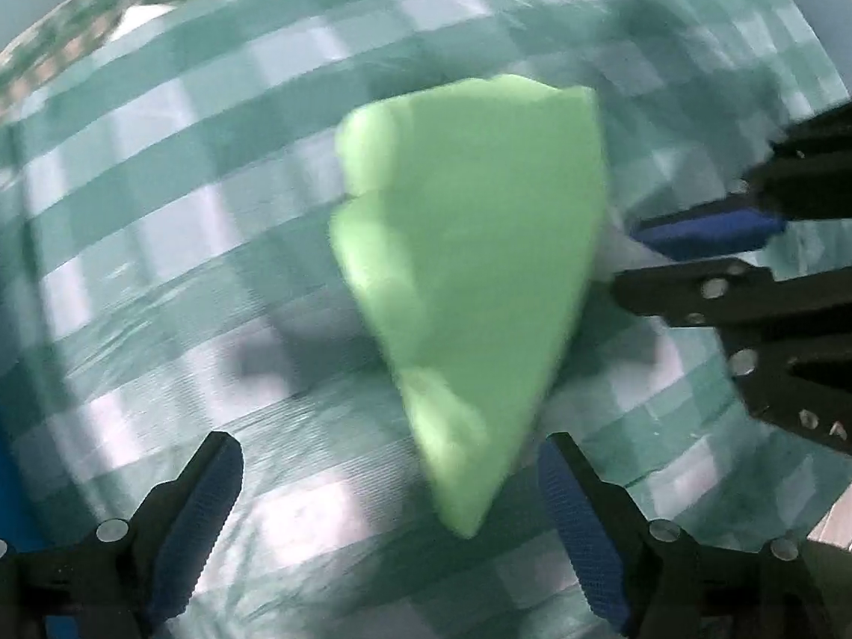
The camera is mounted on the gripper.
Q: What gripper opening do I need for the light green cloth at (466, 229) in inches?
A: 3.0 in
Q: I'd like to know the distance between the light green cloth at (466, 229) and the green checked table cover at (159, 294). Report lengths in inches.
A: Around 4.6 in.
